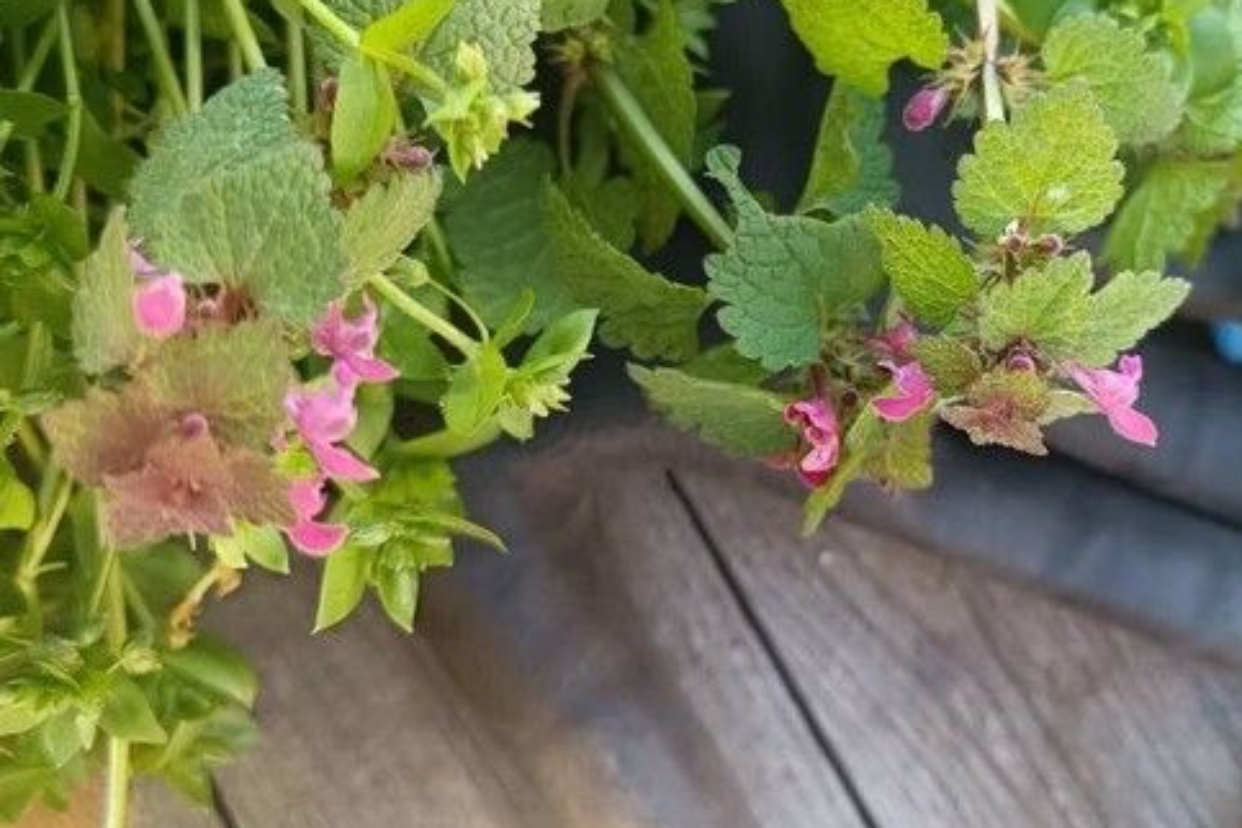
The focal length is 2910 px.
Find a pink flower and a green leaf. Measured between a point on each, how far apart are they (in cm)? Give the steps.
Pink flower: at (327, 428), depth ≈ 35.7 cm
Green leaf: at (243, 201), depth ≈ 34.1 cm
Offset in the image plane ≈ 2.8 cm
Depth offset = 35.7 - 34.1 = 1.6 cm
Straight-line distance = √(offset in the image plane² + depth offset²) = √(2.8² + 1.6²) = 3.2 cm
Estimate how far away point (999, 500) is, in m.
0.565
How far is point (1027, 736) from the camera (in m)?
0.608
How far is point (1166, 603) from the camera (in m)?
0.581
